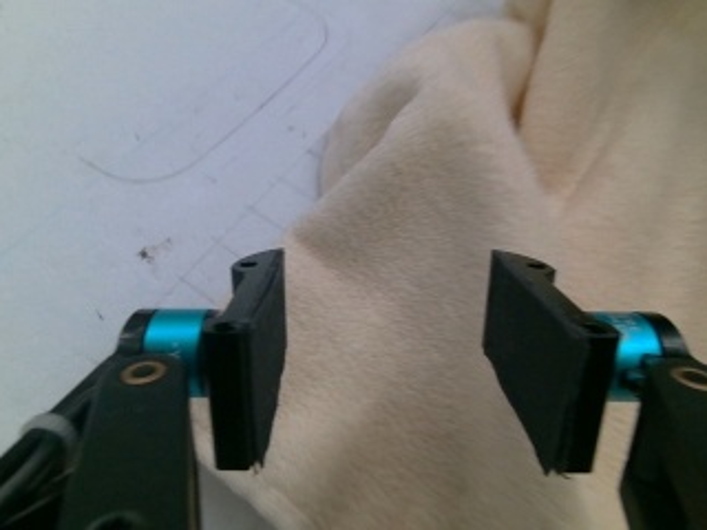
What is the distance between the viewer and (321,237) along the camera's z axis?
7.05 inches

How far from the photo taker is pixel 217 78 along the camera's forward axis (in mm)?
231

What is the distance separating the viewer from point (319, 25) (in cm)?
26.2

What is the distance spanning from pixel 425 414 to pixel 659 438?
10.2cm

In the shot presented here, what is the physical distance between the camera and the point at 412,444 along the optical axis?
0.156 m

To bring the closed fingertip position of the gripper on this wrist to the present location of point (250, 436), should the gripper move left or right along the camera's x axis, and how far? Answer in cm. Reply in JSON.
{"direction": "left", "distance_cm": 2.3}

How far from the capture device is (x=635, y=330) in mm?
81

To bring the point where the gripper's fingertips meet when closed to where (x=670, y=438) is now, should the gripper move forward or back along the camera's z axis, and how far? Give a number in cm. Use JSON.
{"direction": "back", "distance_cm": 5.2}

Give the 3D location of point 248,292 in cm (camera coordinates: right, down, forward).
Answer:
(-1.9, 0.5, 8.7)

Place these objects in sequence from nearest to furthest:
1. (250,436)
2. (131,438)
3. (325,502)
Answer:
(131,438) < (250,436) < (325,502)

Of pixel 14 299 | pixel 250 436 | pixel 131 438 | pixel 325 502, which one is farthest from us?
pixel 14 299

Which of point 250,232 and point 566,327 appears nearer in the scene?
point 566,327

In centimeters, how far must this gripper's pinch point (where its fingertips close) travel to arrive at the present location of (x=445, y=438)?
6.7

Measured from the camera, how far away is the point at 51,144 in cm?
19.9

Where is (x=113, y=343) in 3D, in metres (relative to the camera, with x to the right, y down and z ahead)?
(-0.083, 0.027, 0.162)

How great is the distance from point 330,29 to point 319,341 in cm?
18.1

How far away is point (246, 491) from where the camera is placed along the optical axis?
130mm

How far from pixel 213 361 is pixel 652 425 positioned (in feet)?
0.209

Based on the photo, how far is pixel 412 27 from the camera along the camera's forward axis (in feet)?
0.892

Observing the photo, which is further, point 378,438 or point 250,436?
point 378,438

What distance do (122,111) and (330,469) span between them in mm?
177

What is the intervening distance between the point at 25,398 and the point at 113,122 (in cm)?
12.2

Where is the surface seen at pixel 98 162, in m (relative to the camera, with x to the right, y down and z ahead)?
(-0.108, -0.043, 0.198)

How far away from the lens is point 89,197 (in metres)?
0.189

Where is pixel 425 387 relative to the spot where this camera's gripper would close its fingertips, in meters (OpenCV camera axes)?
(0.018, 0.034, 0.050)

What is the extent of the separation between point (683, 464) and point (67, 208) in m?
0.204

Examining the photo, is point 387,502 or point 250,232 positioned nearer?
point 387,502
